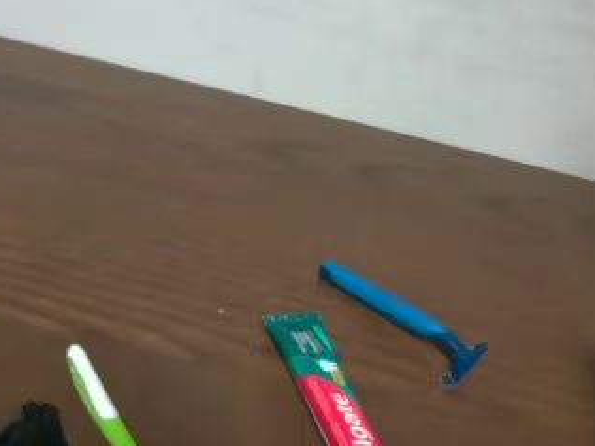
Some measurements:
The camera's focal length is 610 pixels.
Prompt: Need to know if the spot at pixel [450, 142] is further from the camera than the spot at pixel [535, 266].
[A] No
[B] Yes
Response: [B]

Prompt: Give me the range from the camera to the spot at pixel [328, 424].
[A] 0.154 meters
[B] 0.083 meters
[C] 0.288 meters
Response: [C]

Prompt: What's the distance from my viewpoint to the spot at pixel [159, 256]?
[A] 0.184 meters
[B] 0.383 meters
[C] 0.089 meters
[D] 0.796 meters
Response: [B]

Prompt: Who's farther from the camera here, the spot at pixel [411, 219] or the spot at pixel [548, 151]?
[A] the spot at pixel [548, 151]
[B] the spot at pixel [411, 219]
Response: [A]

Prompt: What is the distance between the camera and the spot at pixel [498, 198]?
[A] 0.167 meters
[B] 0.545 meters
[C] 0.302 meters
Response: [B]

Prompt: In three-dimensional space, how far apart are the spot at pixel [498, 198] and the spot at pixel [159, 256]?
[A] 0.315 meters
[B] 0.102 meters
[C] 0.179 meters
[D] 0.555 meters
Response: [A]

